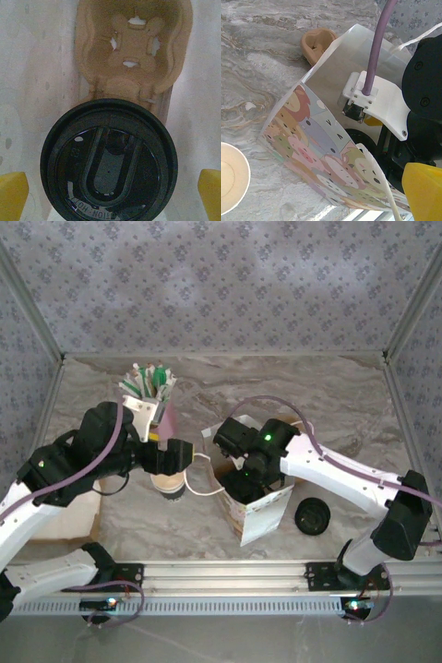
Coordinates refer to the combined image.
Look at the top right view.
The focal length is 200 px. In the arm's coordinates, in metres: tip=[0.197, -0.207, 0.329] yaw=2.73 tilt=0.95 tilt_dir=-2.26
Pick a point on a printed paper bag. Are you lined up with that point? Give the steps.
Printed paper bag: pixel (317, 129)
Where the gripper would land if it went straight down: (245, 189)
Gap right in the image: about 0.044 m
Gap up in the image: about 0.051 m
Image right, in the arm's axes = (cos(yaw), sin(yaw)) = (cos(2.73), sin(2.73)) = (-0.916, 0.400)
Image up, in the arm's axes = (-sin(yaw), cos(yaw)) = (-0.400, -0.916)
Move = gap right * image right + gap up * image up = 0.044 * (-0.916, 0.400) + 0.051 * (-0.400, -0.916) = (-0.061, -0.029) m
Goal = tip + move = (0.197, -0.207) + (-0.061, -0.029) = (0.136, -0.236) m
Length of the move = sqrt((-0.061)^2 + (-0.029)^2) = 0.068 m
Lined up (within 0.02 m)? 0.068 >= 0.02, so no
